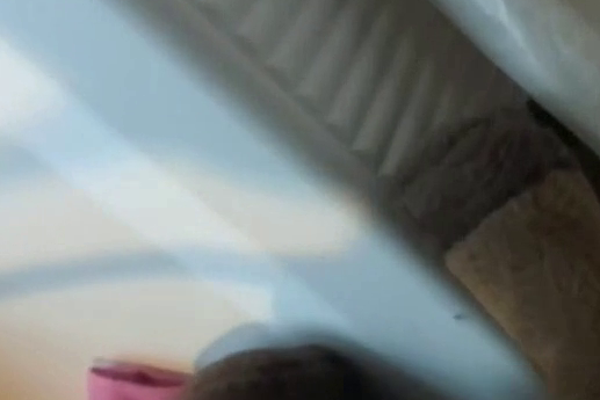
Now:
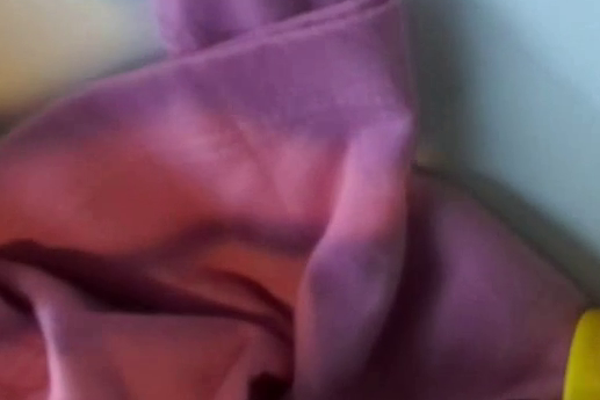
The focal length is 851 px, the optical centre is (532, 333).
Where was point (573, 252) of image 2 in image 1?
out of view
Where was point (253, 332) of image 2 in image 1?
out of view
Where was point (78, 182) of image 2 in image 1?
out of view
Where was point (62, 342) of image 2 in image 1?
out of view
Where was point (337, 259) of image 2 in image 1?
out of view
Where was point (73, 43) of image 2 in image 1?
[55, 399]
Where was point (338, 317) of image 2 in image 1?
out of view
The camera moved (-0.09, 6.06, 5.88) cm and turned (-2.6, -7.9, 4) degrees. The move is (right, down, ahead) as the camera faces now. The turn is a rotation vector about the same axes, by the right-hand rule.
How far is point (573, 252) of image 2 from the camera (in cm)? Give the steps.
Same point in image 1: out of view, so can't triangulate
Depth by eye ≈ 17.2 cm
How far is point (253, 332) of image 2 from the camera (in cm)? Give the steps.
Same point in image 1: out of view, so can't triangulate
Depth by eye ≈ 16.1 cm
